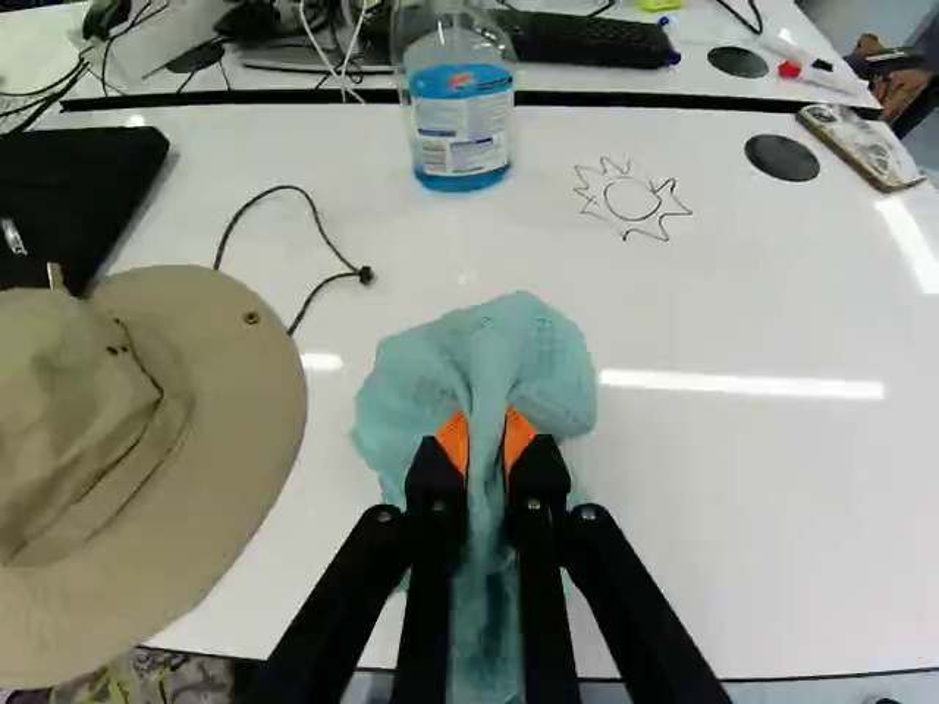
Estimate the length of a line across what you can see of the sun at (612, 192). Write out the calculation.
Real size ≈ 11.4 cm
Opposite edges: (575, 175), (666, 217)
Apparent size = √((666 − 575)² + (217 − 175)²) = 100 px
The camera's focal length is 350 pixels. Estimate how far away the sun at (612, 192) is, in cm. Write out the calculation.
Depth = focal length × real size ÷ apparent size = 350 × 11.4 ÷ 100 = 39.9 cm
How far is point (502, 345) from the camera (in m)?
0.165
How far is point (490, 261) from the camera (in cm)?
35.3
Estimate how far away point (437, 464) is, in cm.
13.1
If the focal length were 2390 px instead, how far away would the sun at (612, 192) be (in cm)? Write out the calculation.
Depth = focal length × real size ÷ apparent size = 2390 × 11.4 ÷ 100 = 272.5 cm
